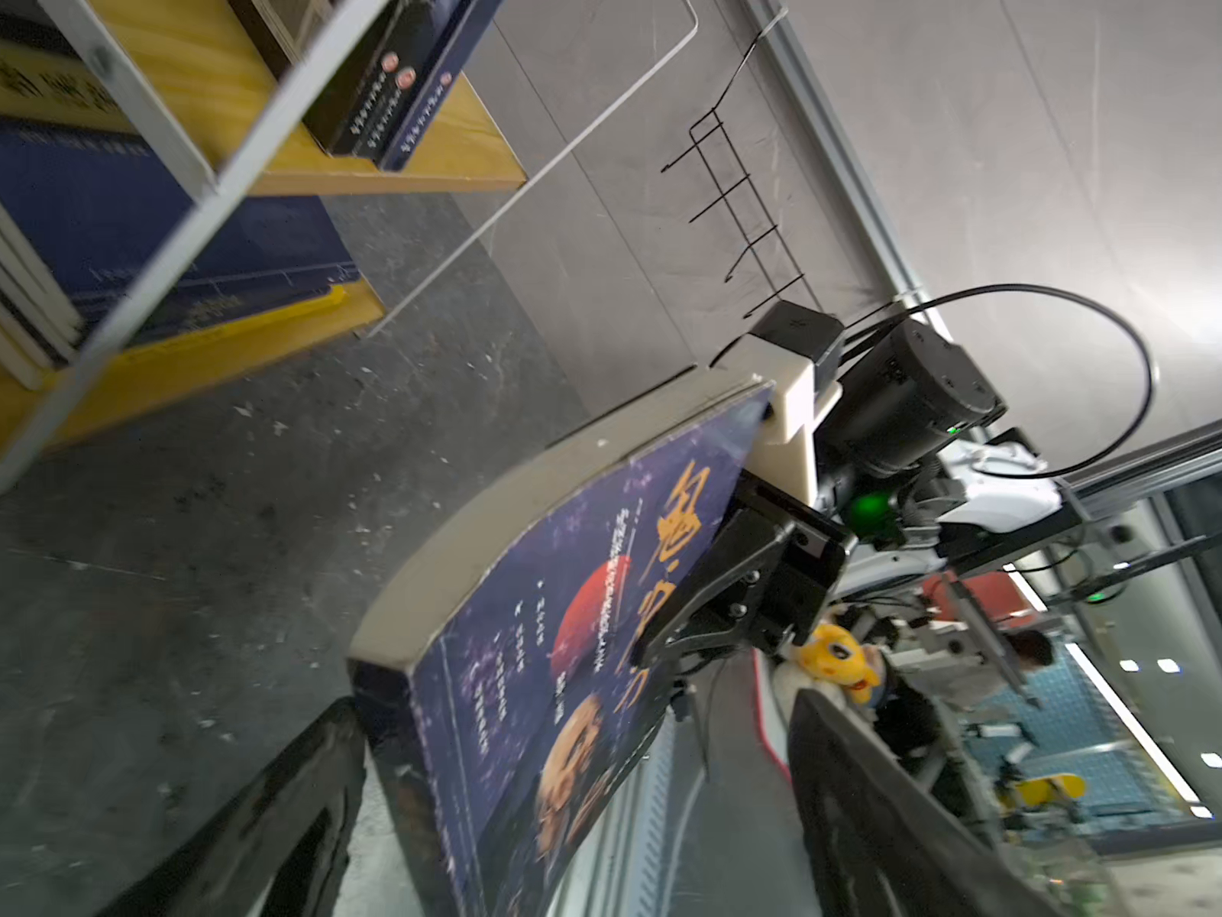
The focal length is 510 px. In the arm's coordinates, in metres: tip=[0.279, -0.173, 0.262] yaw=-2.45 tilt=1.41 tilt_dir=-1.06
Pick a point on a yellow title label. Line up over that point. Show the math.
Yellow title label: at (28, 84)
Going straight down, the gripper lands at: (479, 771)
Gap right in the picture ≈ -0.209 m
Gap up in the picture ≈ 0.234 m
Picture right, in the arm's axes = (cos(yaw), sin(yaw)) = (cos(-2.45), sin(-2.45)) = (-0.770, -0.638)
Picture up, in the arm's axes = (-sin(yaw), cos(yaw)) = (0.638, -0.770)
Move = gap right · picture right + gap up · picture up = -0.209 · (-0.770, -0.638) + 0.234 · (0.638, -0.770) = (0.310, -0.047) m
Goal = tip + move = (0.279, -0.173) + (0.310, -0.047) = (0.589, -0.220) m
Length of the move = √(0.310² + (-0.047)²) = 0.314 m
Lined up to begin with (within 0.02 m)? 0.314 ≥ 0.02, so no
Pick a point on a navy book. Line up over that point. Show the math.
Navy book: at (512, 711)
Going straight down, the gripper lands at: (479, 771)
Gap right in the picture ≈ 0.006 m
Gap up in the picture ≈ 0.012 m
Picture right, in the arm's axes = (cos(yaw), sin(yaw)) = (cos(-2.45), sin(-2.45)) = (-0.770, -0.638)
Picture up, in the arm's axes = (-sin(yaw), cos(yaw)) = (0.638, -0.770)
Move = gap right · picture right + gap up · picture up = 0.006 · (-0.770, -0.638) + 0.012 · (0.638, -0.770) = (0.003, -0.013) m
Goal = tip + move = (0.279, -0.173) + (0.003, -0.013) = (0.282, -0.186) m
Length of the move = √(0.003² + (-0.013)²) = 0.013 m
Lined up to begin with (within 0.02 m)? 0.013 < 0.02, so yes
